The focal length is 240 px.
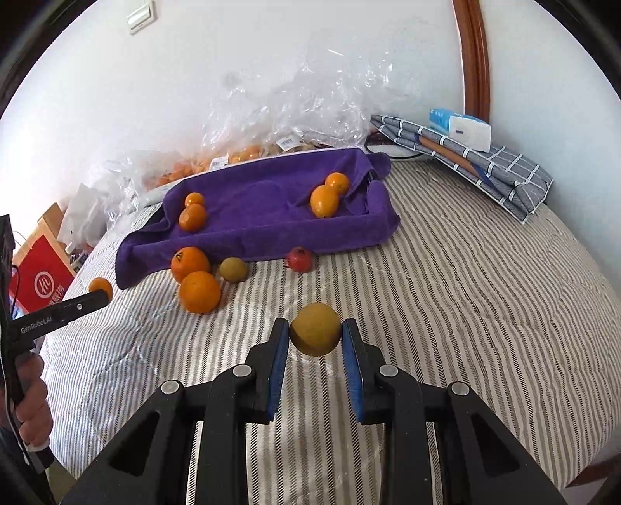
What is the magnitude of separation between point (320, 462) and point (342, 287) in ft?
0.46

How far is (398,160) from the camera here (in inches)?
14.88

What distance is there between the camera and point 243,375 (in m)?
0.07

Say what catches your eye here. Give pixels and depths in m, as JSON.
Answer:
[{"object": "red fruit", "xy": [299, 258], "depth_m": 0.212}, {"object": "greenish fruit", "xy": [233, 268], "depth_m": 0.218}, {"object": "dull yellow-brown round fruit", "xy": [315, 329], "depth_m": 0.107}]

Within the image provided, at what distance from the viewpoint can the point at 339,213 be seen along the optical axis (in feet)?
0.87

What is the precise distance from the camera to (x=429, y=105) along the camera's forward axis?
45.5cm

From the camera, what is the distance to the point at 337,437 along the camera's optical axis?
0.12 meters

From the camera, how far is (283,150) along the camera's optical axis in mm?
419

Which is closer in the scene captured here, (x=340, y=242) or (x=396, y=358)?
(x=396, y=358)

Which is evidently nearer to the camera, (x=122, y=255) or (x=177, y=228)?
(x=122, y=255)

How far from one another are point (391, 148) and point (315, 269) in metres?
0.28

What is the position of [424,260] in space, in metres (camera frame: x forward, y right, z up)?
(0.208, 0.102, 0.003)

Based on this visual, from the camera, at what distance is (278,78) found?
413 mm

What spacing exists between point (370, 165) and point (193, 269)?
9.73 inches

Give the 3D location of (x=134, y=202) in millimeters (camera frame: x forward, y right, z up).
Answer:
(388, -381, 129)

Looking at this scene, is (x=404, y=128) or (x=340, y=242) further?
(x=404, y=128)

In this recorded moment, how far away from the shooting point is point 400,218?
0.26m

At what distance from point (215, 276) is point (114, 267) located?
0.787ft
